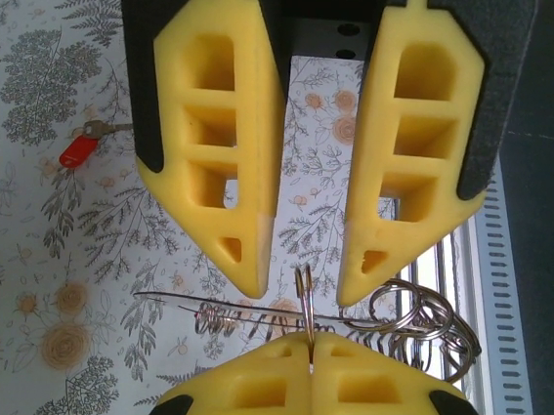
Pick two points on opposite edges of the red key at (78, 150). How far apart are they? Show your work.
True size ≈ 4.0 cm
Opposite edges: (65, 166), (90, 138)
Size in pixels = √((90 - 65)² + (166 - 138)²) = 38 px
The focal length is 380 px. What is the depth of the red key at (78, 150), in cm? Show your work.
Distance from the camera = focal length · true size / size in pixels = 380 · 4.0 / 38 = 40.0 cm
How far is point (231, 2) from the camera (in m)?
0.070
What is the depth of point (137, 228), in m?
0.383
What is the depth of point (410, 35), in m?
0.069
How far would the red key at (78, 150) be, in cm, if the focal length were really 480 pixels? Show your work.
Distance from the camera = focal length · true size / size in pixels = 480 · 4.0 / 38 = 50.5 cm
